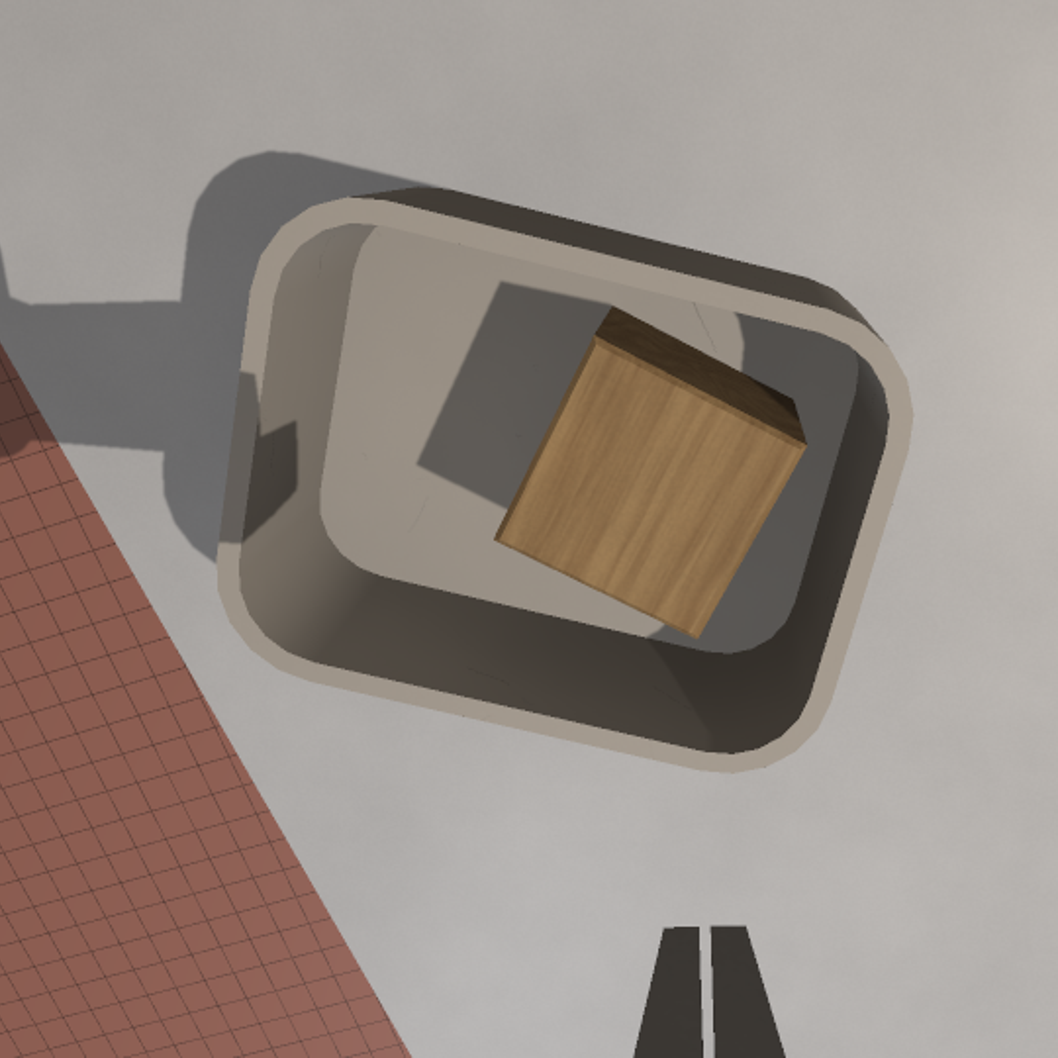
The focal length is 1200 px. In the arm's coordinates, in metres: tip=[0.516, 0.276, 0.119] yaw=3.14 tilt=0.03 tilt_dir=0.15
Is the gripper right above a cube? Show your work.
Cube: at (655, 473)
Where the gripper would land: (711, 553)
Offset right in the image: about -0.010 m
Offset up in the image: about 0.016 m
Image right, in the arm's axes = (cos(yaw), sin(yaw)) = (cos(3.14), sin(3.14)) = (-1.000, 0.002)
Image up, in the arm's axes = (-sin(yaw), cos(yaw)) = (-0.002, -1.000)
Move = offset right * image right + offset up * image up = -0.010 * (-1.000, 0.002) + 0.016 * (-0.002, -1.000) = (0.010, -0.016) m
New position = tip + move = (0.516, 0.276) + (0.010, -0.016) = (0.526, 0.260) m
Distance to move = sqrt(0.010^2 + (-0.016)^2) = 0.019 m
Lined up (within 0.02 m)? 0.019 < 0.02, so yes
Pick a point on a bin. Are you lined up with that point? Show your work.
Bin: at (443, 432)
Where the gripper would land: (711, 553)
Offset right in the image: about -0.060 m
Offset up in the image: about 0.015 m
Image right, in the arm's axes = (cos(yaw), sin(yaw)) = (cos(3.14), sin(3.14)) = (-1.000, 0.002)
Image up, in the arm's axes = (-sin(yaw), cos(yaw)) = (-0.002, -1.000)
Move = offset right * image right + offset up * image up = -0.060 * (-1.000, 0.002) + 0.015 * (-0.002, -1.000) = (0.060, -0.015) m
New position = tip + move = (0.516, 0.276) + (0.060, -0.015) = (0.576, 0.261) m
Distance to move = sqrt(0.060^2 + (-0.015)^2) = 0.062 m
Lined up (within 0.02 m)? 0.062 >= 0.02, so no
